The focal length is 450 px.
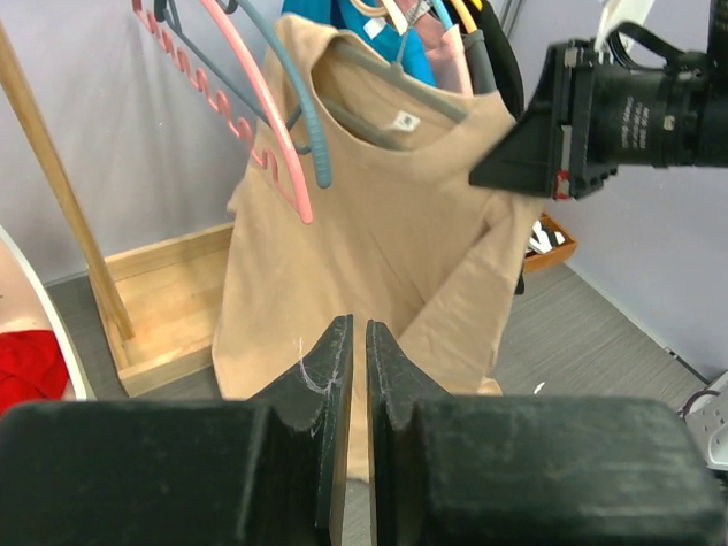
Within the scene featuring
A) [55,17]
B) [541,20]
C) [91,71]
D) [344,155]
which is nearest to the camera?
[344,155]

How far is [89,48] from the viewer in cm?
57.4

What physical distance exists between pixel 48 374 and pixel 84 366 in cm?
7.6

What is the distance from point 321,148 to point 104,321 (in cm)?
47.5

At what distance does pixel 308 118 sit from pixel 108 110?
0.430 metres

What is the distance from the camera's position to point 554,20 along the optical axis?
863 millimetres

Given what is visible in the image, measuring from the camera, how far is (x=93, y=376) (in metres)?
0.648

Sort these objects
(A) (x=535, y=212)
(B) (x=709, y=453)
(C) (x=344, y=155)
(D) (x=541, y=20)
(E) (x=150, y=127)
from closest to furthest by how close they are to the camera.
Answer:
(B) (x=709, y=453) → (A) (x=535, y=212) → (C) (x=344, y=155) → (E) (x=150, y=127) → (D) (x=541, y=20)

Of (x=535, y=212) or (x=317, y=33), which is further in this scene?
(x=317, y=33)

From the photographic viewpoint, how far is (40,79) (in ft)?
1.865

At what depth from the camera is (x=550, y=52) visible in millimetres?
282

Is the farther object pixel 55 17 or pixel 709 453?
pixel 55 17

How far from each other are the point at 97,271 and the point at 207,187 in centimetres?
30.3

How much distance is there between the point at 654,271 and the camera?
85.8cm

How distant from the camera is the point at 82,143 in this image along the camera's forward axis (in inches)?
25.48

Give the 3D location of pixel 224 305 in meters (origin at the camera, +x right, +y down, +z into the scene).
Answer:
(-0.200, 0.046, 0.646)

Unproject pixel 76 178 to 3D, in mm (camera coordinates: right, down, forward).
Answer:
(-436, -143, 677)

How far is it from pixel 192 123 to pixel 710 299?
940mm

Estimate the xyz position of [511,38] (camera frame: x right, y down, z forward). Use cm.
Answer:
(31.4, -50.0, 95.3)

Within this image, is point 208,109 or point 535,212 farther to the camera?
point 208,109

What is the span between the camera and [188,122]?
2.351 ft

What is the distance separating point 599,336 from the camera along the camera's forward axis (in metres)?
0.827

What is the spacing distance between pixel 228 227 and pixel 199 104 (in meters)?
0.215
